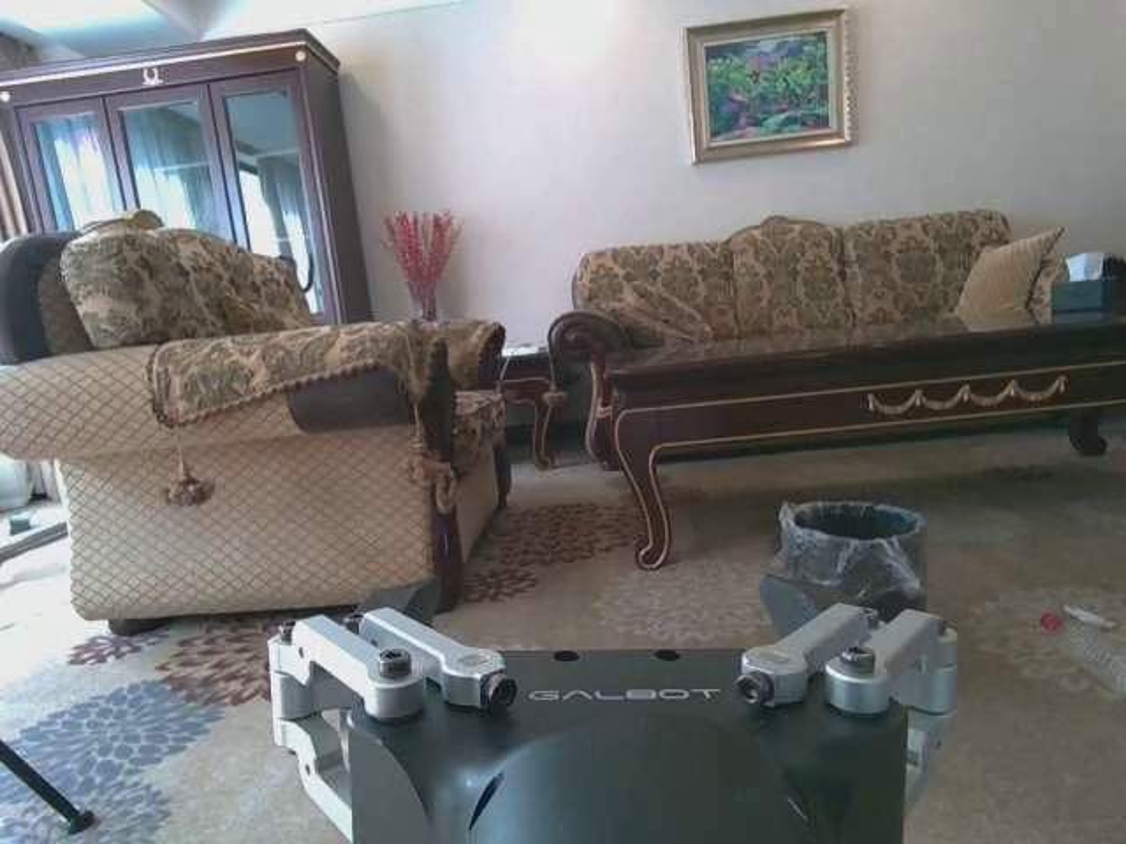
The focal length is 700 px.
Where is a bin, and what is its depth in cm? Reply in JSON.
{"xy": [852, 549], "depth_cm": 103.0}
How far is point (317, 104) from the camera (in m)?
3.22
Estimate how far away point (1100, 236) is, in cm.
340.7
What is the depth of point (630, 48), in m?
3.42
